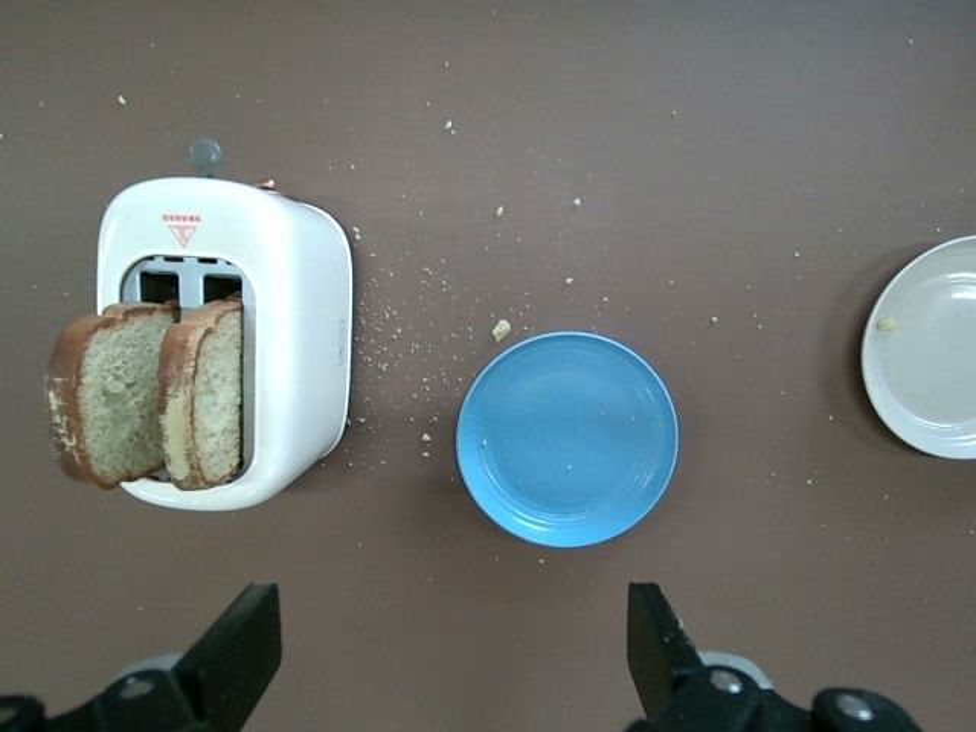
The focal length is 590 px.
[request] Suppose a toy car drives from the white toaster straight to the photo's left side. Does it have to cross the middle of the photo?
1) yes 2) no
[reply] 2
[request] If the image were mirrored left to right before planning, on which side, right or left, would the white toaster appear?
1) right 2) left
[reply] 1
